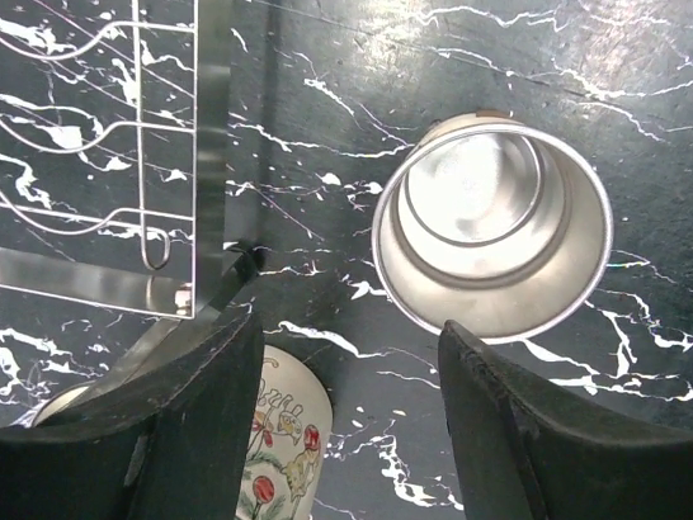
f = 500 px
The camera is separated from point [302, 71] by 23.2 centimetres.
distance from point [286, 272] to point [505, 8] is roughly 16.5 centimetres
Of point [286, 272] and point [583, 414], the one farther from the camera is point [286, 272].
